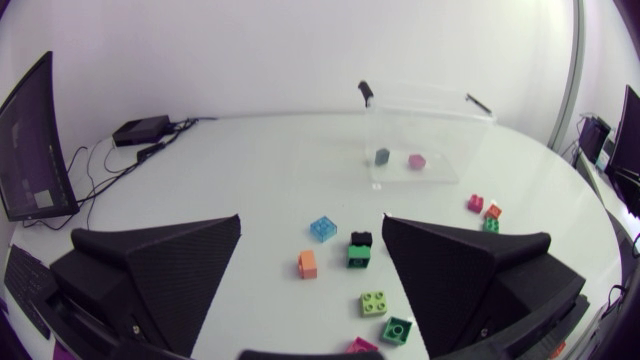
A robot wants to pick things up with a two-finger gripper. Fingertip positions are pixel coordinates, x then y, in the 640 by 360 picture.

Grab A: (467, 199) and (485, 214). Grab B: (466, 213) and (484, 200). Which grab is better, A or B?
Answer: B

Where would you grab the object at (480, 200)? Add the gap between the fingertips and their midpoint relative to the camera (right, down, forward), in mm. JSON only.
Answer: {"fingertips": [[463, 202], [484, 206]], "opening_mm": 56, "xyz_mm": [350, 88, 388]}

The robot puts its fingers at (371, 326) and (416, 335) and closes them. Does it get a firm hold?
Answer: Yes

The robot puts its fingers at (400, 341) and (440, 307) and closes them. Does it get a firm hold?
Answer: No

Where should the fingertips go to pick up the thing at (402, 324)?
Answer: [[374, 326], [412, 338]]

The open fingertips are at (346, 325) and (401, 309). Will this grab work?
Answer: No

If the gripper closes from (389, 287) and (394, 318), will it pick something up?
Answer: No

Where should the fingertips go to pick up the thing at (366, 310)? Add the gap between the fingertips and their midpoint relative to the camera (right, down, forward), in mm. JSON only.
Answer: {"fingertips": [[352, 308], [390, 303]], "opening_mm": 54, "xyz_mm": [82, 191, 252]}

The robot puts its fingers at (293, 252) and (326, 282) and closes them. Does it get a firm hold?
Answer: Yes

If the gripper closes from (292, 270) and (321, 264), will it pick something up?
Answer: Yes

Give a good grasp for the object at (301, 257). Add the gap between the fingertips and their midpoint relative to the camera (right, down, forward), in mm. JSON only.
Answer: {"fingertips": [[292, 270], [322, 265]], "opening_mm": 44, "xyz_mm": [-5, 153, 305]}

